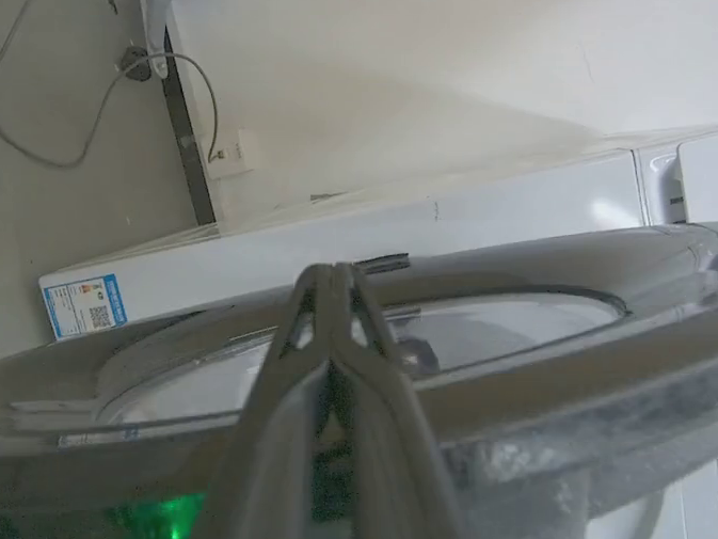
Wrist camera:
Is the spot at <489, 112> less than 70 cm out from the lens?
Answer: nope
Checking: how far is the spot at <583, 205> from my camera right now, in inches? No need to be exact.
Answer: 20 in
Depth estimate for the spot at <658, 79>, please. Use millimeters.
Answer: 969 mm
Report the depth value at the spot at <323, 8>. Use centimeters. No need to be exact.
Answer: 105 cm
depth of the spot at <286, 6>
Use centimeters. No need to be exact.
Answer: 107 cm
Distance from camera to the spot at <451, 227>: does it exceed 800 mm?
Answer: nope
